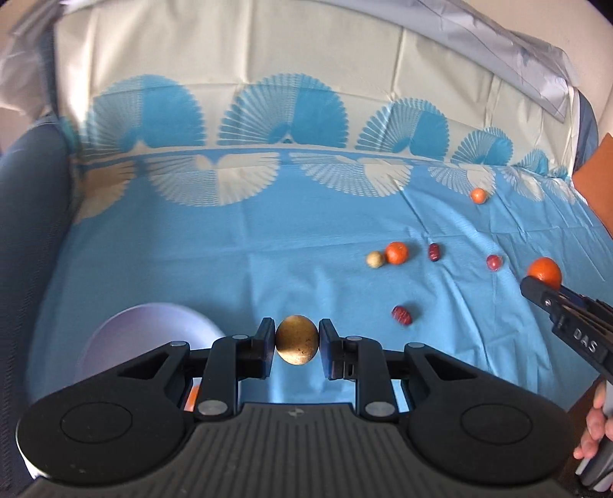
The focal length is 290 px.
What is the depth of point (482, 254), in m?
0.456
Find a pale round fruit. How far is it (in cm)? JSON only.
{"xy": [375, 260], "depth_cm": 40.6}
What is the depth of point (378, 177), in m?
0.563
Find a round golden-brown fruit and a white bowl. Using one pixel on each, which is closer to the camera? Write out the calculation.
Round golden-brown fruit: pixel (296, 340), depth ≈ 13.2 cm
White bowl: pixel (149, 333), depth ≈ 29.8 cm
Comparison: 13.2 < 29.8
Answer: round golden-brown fruit
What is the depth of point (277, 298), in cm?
36.8
